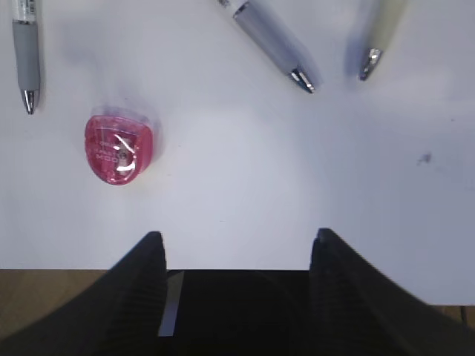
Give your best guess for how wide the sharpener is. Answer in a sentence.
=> To grasp the sharpener, the gripper must open about 3.9cm.
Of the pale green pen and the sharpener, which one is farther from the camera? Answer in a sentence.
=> Of the sharpener and the pale green pen, the one with the larger depth is the sharpener.
